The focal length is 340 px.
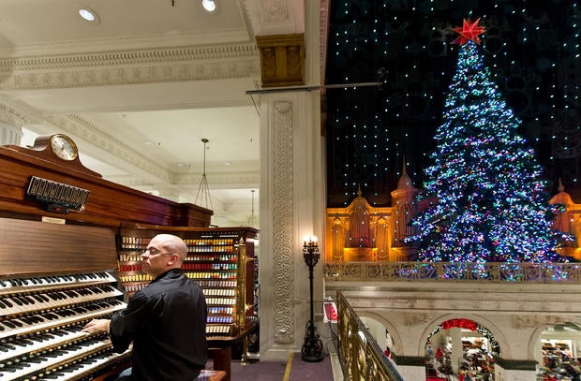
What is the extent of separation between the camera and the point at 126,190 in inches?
156

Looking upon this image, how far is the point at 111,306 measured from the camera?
2.87 meters

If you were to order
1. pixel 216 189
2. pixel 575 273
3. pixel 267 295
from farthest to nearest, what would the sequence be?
pixel 216 189 > pixel 575 273 > pixel 267 295

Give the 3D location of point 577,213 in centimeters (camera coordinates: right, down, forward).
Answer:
(901, 74, 1076)

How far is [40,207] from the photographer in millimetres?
2752

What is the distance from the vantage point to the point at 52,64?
704 cm

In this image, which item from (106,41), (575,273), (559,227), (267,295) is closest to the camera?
(267,295)

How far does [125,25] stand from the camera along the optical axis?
634 centimetres

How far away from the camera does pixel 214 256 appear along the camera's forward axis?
4.96 metres

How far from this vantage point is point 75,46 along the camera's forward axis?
6891mm

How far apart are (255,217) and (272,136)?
17.1 metres

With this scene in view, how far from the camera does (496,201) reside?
9594 mm

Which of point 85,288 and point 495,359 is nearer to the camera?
point 85,288

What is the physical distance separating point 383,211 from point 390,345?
4523 mm

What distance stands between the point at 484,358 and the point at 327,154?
10.3 m

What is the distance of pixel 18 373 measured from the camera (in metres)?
1.79

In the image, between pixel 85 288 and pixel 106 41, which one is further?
pixel 106 41

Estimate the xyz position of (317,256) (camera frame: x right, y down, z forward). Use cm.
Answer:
(42, 102, 533)

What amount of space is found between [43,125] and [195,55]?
185 inches

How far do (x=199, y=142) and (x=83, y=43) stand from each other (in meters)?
4.86

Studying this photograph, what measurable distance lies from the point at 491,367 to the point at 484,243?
6.73 meters

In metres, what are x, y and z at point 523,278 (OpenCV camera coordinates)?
(6.19, 2.34, 9.12)

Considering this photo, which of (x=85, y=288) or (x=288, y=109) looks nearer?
(x=85, y=288)
